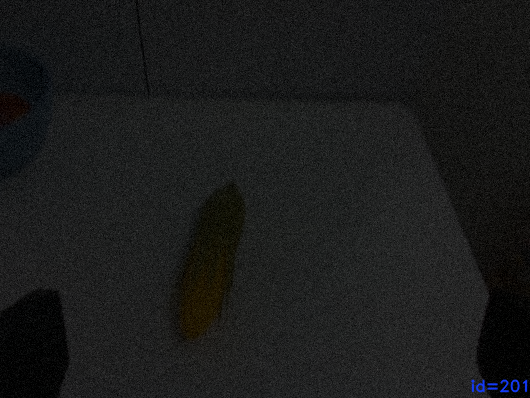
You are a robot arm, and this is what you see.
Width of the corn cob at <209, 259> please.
1.9 inches

